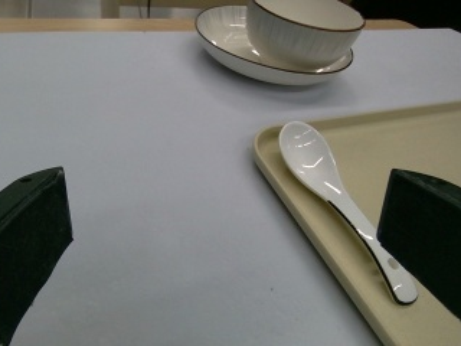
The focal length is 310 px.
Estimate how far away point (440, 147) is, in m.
0.286
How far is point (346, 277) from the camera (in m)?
0.165
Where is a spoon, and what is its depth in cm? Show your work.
Position in the image: (336, 195)
Edge pixels: (287, 125), (406, 303)
Size in pixels = sqrt((406 - 287)**2 + (303 - 125)**2) = 214 px
True size ~ 13.3 cm
Distance = focal length * true size / size in pixels = 310 * 13.3 / 214 = 19.3 cm
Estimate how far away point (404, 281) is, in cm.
17.3
